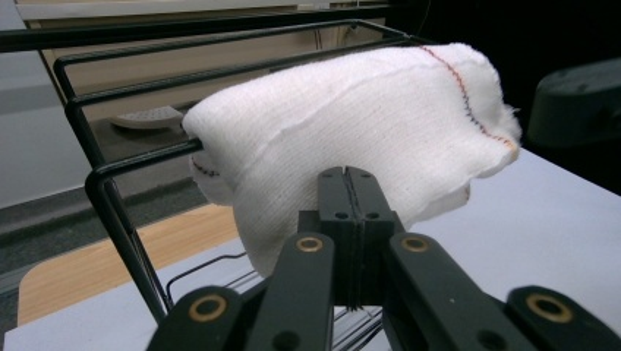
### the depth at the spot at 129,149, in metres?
I'd estimate 1.569 metres.

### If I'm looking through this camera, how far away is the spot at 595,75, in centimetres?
Approximately 11.3 centimetres.

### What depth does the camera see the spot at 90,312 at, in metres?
Depth: 0.319 metres.

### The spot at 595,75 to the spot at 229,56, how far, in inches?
It's about 54.7 inches.

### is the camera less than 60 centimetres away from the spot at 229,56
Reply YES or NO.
NO

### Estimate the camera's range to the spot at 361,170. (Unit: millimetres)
103 millimetres from the camera.

